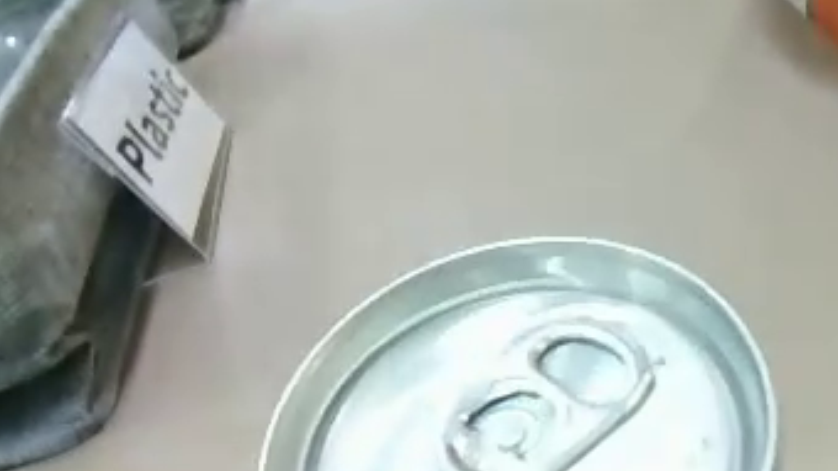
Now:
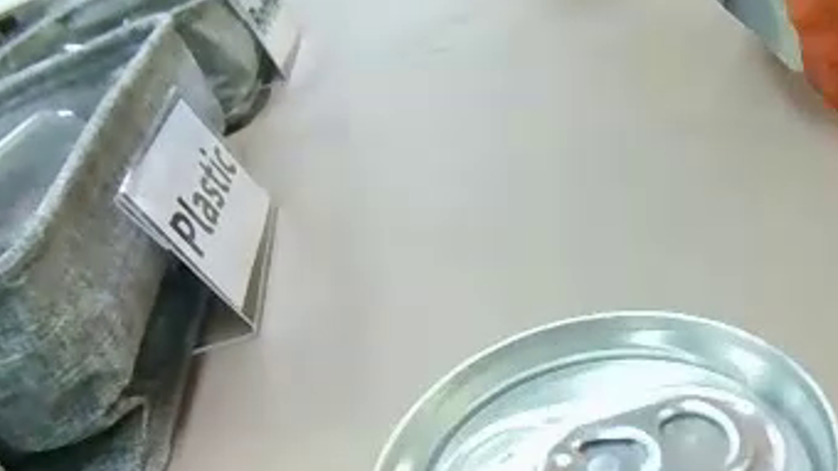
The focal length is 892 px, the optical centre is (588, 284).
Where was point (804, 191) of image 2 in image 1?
[786, 110]
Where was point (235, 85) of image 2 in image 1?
[190, 9]
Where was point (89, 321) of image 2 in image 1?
[30, 254]
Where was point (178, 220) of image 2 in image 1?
[125, 145]
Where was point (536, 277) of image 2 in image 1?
[502, 199]
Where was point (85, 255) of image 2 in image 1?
[25, 184]
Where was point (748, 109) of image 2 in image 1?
[725, 27]
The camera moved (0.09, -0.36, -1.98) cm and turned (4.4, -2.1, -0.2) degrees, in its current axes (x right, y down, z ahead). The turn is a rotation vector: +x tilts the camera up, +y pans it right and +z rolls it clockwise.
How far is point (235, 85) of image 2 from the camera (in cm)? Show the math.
In image 1: (190, 9)
Lens distortion: too large to triangulate
Estimated depth ~ 56.1 cm
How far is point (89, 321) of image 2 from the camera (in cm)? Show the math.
In image 1: (30, 254)
Lens distortion: too large to triangulate
Estimated depth ~ 28.2 cm
